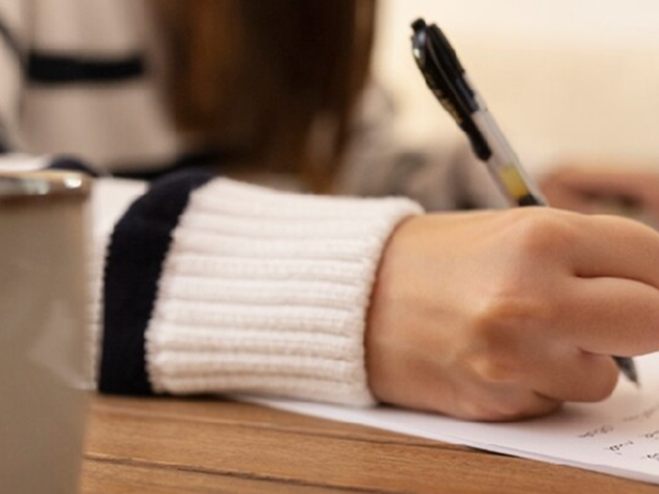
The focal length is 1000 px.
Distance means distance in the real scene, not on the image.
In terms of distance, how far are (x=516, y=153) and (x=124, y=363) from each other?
18cm

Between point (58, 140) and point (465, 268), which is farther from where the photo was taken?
point (58, 140)

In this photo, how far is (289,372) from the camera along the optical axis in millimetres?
398

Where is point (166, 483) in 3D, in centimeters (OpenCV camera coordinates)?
(-5, 7, 30)

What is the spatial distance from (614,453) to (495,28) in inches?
81.0

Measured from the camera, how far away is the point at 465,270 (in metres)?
0.37

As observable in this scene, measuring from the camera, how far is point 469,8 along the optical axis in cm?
233

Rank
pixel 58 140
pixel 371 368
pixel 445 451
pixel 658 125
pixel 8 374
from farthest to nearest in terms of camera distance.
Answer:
1. pixel 658 125
2. pixel 58 140
3. pixel 371 368
4. pixel 445 451
5. pixel 8 374

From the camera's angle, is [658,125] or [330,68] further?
[658,125]

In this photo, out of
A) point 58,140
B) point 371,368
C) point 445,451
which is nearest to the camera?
point 445,451

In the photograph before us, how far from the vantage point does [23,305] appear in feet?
0.66

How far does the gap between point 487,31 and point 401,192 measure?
1295 millimetres

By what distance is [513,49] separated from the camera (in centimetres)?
226

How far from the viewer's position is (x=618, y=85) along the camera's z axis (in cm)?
220

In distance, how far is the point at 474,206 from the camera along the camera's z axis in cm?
106

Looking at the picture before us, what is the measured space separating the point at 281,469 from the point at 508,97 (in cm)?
205

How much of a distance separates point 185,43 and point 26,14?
14 cm

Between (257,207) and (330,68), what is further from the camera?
(330,68)

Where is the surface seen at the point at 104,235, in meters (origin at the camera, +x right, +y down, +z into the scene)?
(-0.10, 0.00, 0.43)

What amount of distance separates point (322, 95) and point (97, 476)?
30.5 inches

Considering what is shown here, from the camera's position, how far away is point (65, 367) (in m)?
0.22

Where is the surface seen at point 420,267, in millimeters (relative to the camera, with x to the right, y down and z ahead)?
(34, 8, 385)

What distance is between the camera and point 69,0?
0.89 meters
